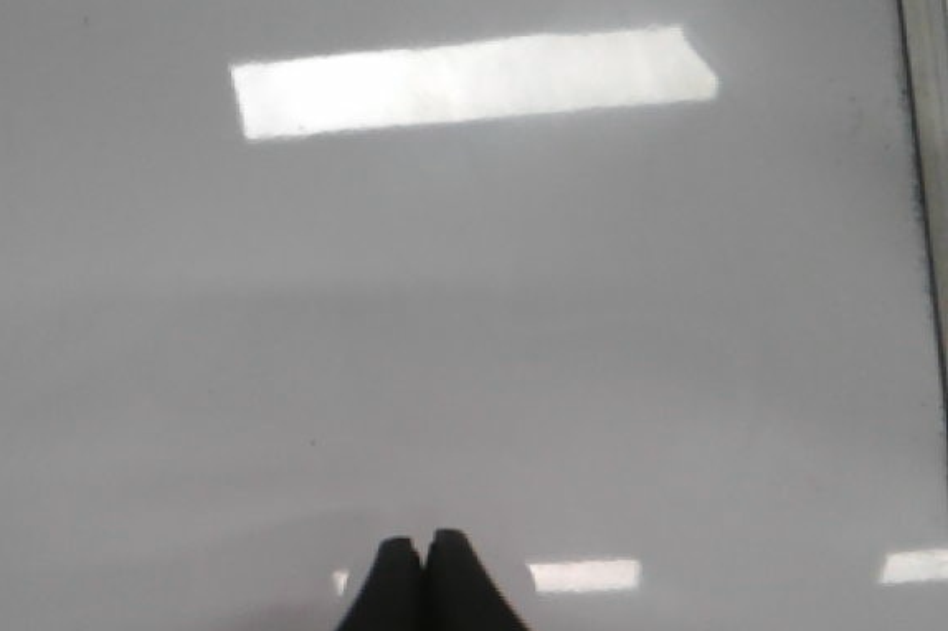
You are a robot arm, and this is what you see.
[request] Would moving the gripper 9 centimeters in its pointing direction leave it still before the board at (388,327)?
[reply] No
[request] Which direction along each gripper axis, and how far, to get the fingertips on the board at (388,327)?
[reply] 0.7 centimeters left; 2.3 centimeters up; 5.8 centimeters forward
